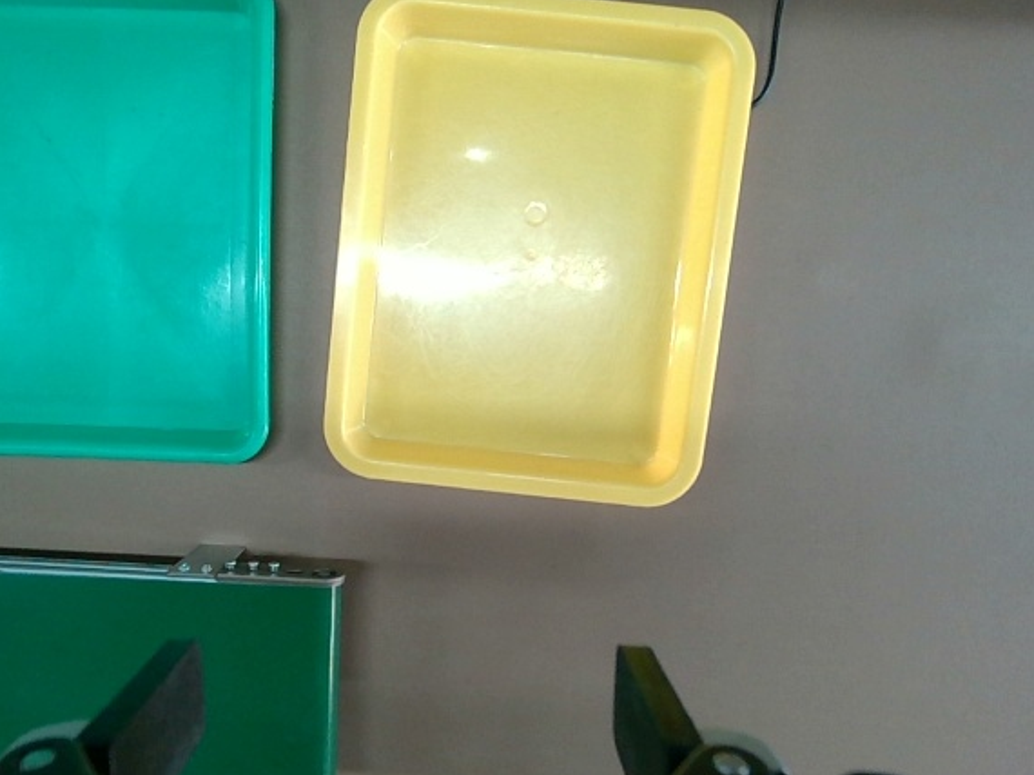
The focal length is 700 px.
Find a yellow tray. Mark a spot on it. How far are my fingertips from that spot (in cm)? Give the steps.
Where the fingertips would meet: at (415, 661), depth ≈ 16.4 cm
Yellow tray: at (548, 144), depth ≈ 49.3 cm
Ahead = object depth - fingertip depth = 49.3 - 16.4 = 32.9 cm
Right of the fingertips ≈ 7.2 cm
Down from the fingertips ≈ -24.4 cm
Total distance = √(ahead² + right² + down²) = √(32.9² + 7.2² + (-24.4)²) = 41.6 cm
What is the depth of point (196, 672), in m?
0.147
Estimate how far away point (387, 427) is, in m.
0.514
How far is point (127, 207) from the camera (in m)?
0.502
